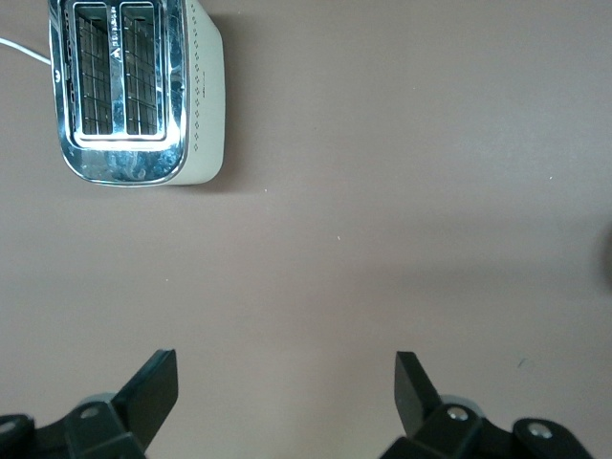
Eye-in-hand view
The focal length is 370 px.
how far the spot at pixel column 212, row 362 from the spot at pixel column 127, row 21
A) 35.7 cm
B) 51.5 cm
B
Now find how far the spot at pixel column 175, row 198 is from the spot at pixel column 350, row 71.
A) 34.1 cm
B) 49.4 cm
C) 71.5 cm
A
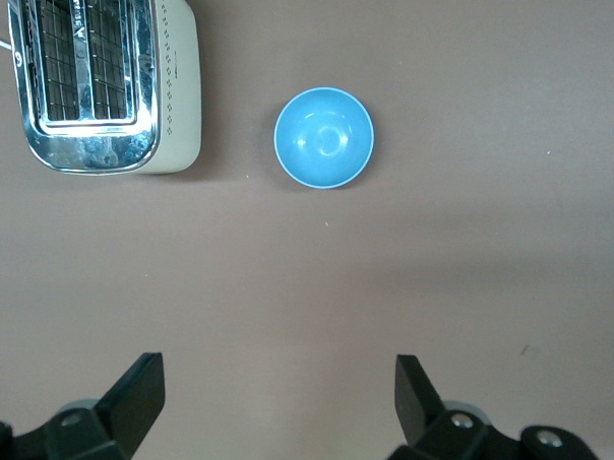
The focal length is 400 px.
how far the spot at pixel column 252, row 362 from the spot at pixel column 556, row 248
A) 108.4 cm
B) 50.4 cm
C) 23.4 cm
B
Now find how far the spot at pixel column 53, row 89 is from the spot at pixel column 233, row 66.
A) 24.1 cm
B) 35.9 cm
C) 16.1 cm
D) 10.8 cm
A
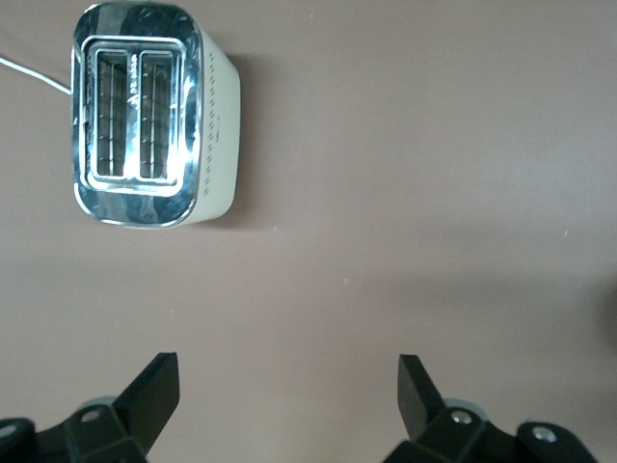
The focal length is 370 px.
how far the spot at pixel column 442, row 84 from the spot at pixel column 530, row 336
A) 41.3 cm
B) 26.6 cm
A
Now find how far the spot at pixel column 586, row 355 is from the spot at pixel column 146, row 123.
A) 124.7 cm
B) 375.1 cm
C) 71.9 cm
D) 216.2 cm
C
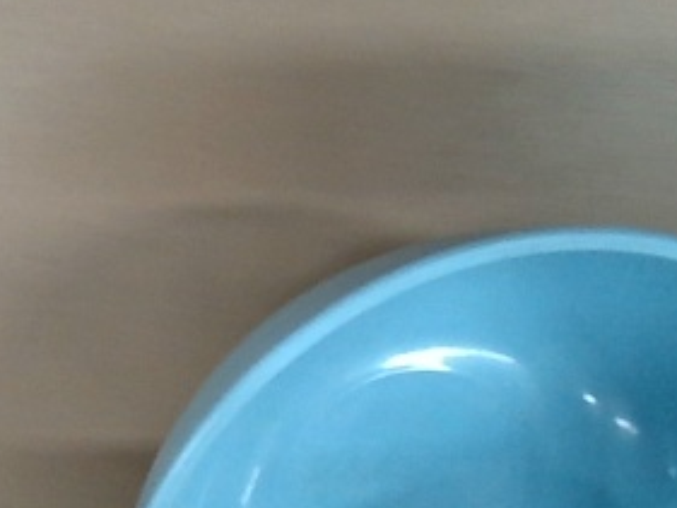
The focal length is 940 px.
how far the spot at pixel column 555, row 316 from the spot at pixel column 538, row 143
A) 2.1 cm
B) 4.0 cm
B
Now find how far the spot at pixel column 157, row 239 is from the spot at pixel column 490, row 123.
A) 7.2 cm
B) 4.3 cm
A
